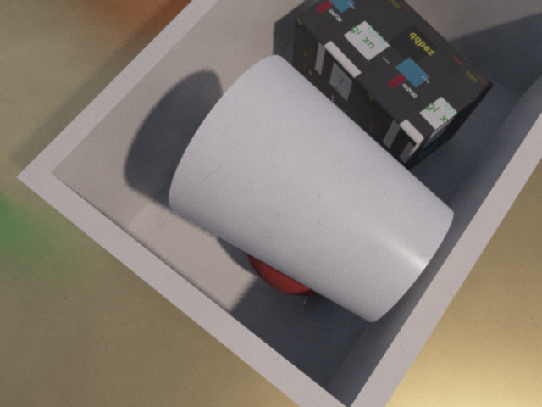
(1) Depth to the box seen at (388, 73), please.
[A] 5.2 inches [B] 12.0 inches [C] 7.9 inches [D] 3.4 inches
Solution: B
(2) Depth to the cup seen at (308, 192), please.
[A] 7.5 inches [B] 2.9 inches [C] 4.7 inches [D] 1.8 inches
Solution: A
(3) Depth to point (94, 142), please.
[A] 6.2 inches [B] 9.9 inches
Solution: B
